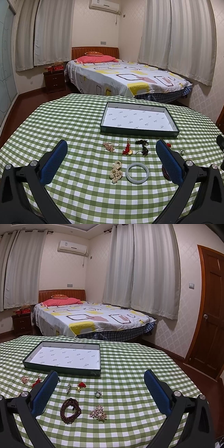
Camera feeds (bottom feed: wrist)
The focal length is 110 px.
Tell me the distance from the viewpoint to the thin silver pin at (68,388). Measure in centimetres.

28.5 centimetres

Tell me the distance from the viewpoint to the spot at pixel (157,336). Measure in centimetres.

172.7 centimetres

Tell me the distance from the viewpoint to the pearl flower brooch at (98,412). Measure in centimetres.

21.5 centimetres

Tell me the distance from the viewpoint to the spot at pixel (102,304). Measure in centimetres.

230.8 centimetres

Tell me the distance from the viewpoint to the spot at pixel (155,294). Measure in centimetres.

149.4 centimetres

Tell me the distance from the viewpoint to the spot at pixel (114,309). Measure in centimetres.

176.5 centimetres

